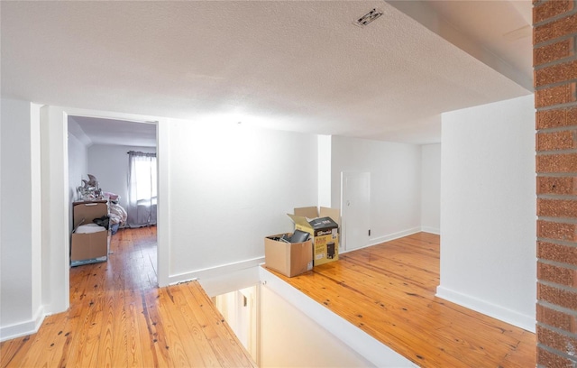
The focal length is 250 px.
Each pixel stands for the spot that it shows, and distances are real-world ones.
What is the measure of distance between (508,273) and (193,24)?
2.99 meters

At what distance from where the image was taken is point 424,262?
371 centimetres

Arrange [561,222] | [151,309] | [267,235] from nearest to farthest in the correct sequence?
[561,222]
[151,309]
[267,235]

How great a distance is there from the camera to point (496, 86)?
73.0 inches

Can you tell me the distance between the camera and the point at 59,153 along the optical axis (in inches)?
96.0

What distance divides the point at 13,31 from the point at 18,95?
48.4 inches

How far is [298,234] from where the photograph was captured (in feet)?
11.5

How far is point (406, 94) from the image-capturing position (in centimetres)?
204

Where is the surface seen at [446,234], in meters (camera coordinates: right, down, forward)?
(1.66, 0.53, 2.66)

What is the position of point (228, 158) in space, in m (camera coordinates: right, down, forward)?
(-0.79, -0.34, 3.33)

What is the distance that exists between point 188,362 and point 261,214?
6.64ft

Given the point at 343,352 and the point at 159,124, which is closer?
the point at 343,352

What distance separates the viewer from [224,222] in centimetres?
332

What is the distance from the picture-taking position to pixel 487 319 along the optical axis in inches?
89.4

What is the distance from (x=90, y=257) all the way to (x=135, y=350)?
2481 millimetres

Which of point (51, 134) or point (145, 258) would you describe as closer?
point (51, 134)

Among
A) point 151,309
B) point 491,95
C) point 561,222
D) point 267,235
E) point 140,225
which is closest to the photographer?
point 561,222

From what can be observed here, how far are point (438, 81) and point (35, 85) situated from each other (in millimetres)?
2808

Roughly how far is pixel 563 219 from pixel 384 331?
1594mm

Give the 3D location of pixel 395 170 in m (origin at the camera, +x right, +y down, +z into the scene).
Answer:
(2.14, -0.28, 5.09)

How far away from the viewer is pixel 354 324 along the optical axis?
2.21m

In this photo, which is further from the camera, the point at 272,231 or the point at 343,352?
the point at 272,231

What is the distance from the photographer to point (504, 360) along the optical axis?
1.77 metres
